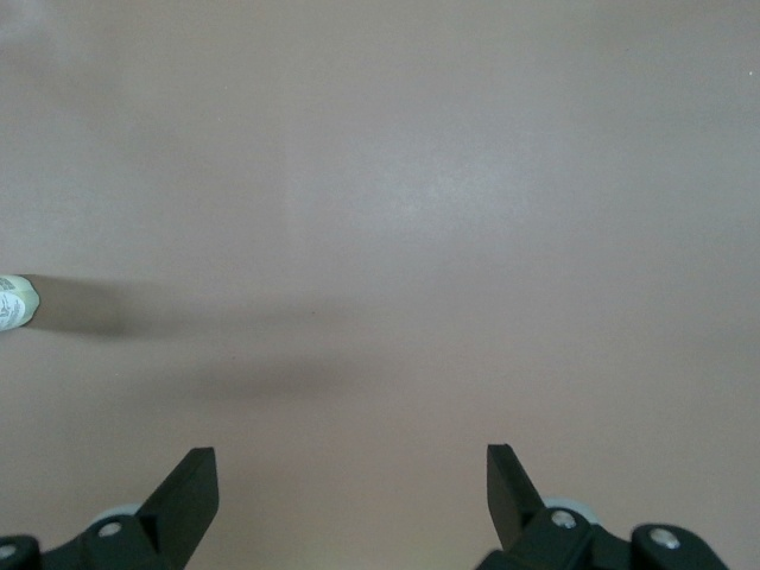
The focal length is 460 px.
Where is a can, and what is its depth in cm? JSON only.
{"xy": [16, 304], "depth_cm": 57.8}
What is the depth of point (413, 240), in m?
0.638
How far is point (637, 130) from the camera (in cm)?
63.0
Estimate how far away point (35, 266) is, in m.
0.623
